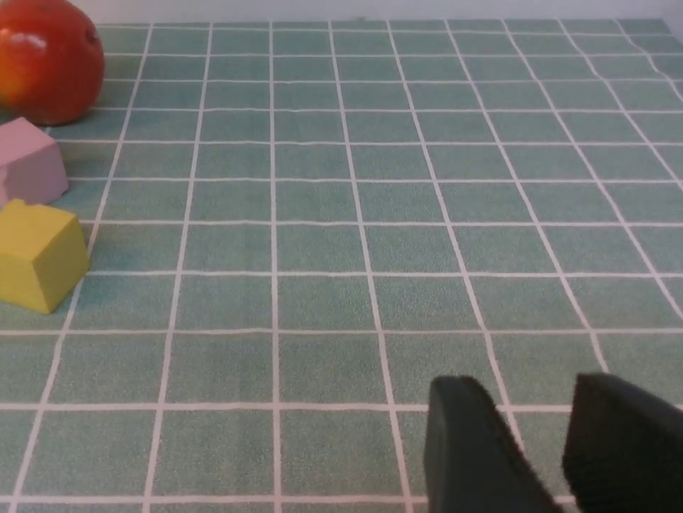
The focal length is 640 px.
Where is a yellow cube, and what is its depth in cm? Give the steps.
Position in the image: (25, 248)
Endpoints: (14, 303), (43, 205)
Apparent size = √((43 - 14)² + (303 - 205)²) = 102 px
True size ≈ 4.9 cm
Distance = focal length × true size / apparent size = 640 × 4.9 / 102 = 30.7 cm
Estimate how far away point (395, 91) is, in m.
0.463
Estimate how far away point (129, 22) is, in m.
0.548
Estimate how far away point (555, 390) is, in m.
0.277
